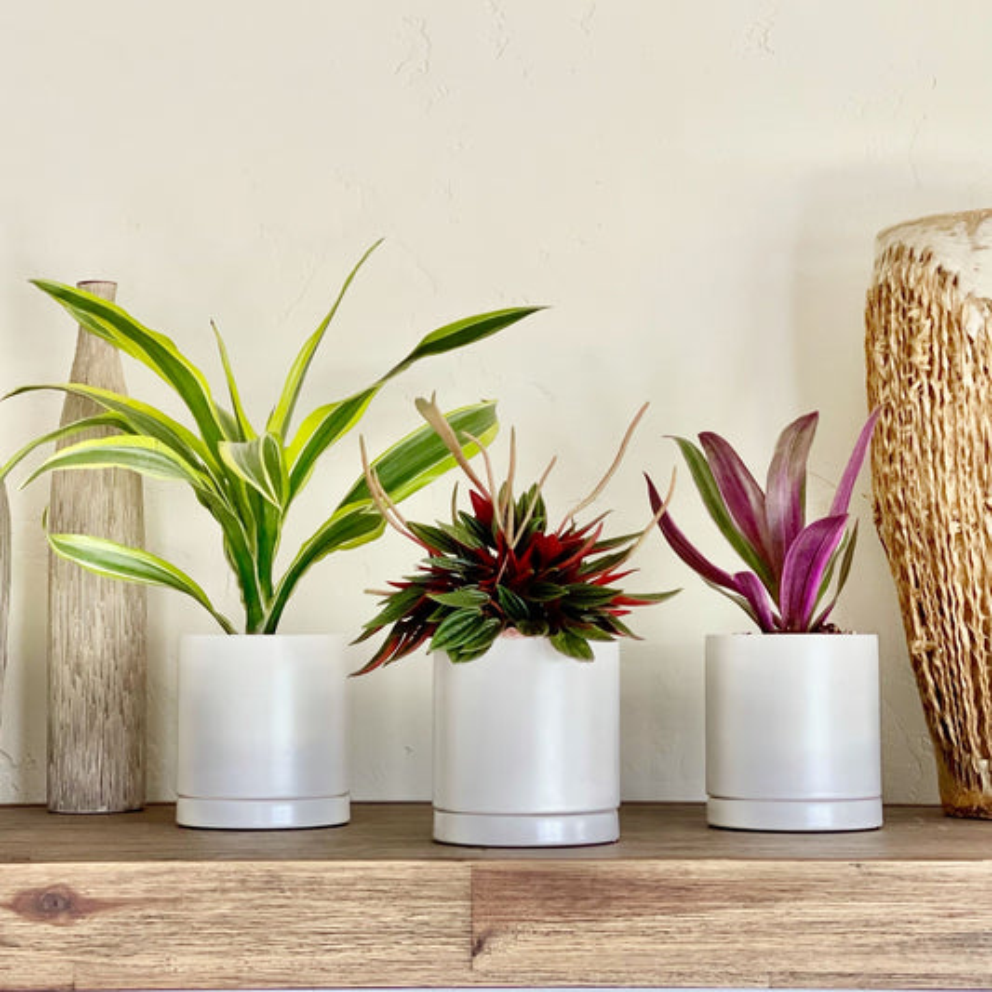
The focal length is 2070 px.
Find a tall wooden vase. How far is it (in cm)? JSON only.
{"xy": [93, 622], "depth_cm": 149.8}
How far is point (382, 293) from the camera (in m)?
1.62
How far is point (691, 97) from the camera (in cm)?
163.1
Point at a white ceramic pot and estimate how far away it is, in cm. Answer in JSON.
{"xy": [527, 747], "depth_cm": 130.9}
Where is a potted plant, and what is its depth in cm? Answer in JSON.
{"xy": [514, 657], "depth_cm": 131.4}
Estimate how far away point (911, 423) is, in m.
1.46
